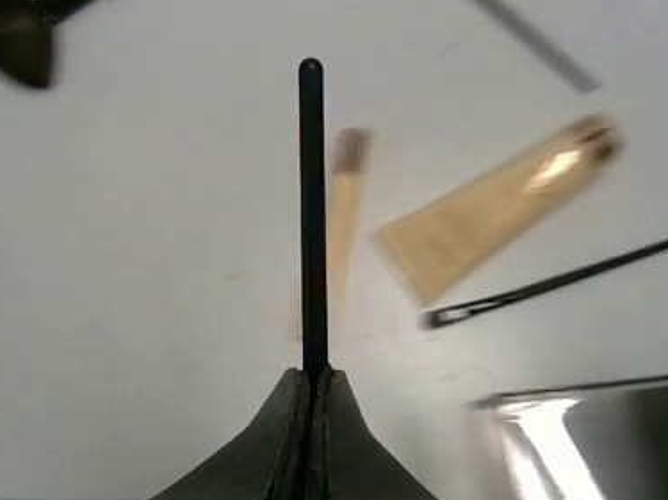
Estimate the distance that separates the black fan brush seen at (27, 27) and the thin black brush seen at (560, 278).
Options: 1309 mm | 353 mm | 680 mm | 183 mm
353 mm
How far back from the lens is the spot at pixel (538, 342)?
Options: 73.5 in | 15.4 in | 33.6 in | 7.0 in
15.4 in
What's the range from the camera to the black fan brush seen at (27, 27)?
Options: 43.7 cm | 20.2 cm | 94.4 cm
43.7 cm
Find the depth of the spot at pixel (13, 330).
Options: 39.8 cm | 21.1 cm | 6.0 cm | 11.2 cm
39.8 cm
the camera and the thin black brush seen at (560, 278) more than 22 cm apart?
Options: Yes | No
Yes
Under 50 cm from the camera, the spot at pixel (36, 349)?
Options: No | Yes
Yes
